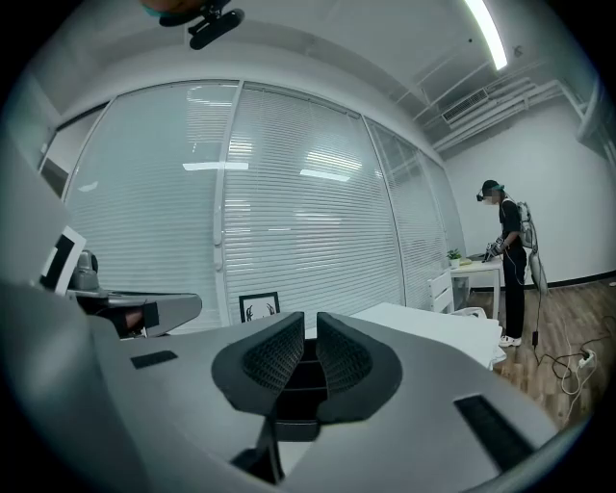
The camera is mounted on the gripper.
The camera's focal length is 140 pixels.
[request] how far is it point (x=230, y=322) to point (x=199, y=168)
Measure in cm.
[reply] They're about 71 centimetres apart.
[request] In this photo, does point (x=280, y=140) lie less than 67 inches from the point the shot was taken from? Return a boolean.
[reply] true
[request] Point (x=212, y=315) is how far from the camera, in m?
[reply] Depth: 0.50 metres.
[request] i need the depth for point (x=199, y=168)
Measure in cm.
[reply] That's 56 centimetres.
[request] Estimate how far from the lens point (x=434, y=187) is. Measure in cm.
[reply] 148 centimetres or so.
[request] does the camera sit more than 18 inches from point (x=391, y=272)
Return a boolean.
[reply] true
